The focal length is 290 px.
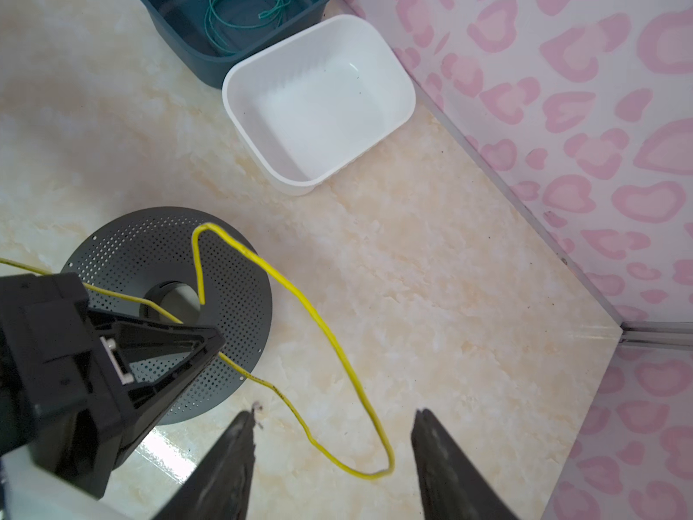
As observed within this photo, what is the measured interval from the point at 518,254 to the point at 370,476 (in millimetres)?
400

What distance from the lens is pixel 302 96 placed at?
1.420 feet

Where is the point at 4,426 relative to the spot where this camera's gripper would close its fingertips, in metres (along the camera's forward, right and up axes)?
(0.005, -0.118, -0.005)

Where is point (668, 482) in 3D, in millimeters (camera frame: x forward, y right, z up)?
(425, 447, -291)

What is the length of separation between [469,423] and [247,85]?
538 mm

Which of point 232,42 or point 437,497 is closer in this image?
point 437,497

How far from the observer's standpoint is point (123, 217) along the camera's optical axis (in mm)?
279

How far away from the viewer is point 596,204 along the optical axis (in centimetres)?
47.6

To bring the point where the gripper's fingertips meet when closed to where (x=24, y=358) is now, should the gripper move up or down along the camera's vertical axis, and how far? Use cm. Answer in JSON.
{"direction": "up", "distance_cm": 1.9}

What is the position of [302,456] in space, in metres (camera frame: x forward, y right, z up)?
(0.358, -0.055, -0.228)

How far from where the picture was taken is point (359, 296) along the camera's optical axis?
41.3cm

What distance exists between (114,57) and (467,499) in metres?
0.529

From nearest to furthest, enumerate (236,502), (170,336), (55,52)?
(236,502) → (170,336) → (55,52)

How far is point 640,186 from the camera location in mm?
422

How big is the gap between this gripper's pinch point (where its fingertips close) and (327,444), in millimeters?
324

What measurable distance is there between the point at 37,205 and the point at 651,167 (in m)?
0.755

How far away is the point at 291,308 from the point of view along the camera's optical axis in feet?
1.251

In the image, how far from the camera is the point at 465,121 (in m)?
0.519

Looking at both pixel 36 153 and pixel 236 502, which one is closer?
pixel 236 502

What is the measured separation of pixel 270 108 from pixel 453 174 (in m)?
0.306

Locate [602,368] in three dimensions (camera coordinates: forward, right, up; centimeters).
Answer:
(52.7, 44.5, -17.7)

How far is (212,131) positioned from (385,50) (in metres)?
0.262

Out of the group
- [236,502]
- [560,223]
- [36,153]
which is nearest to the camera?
[236,502]

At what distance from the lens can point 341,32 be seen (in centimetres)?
41.3

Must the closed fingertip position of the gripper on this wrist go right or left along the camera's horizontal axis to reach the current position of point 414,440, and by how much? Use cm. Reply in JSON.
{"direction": "right", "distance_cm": 2.7}

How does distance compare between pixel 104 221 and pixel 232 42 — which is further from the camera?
pixel 232 42

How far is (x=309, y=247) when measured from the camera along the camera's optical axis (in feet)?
1.317
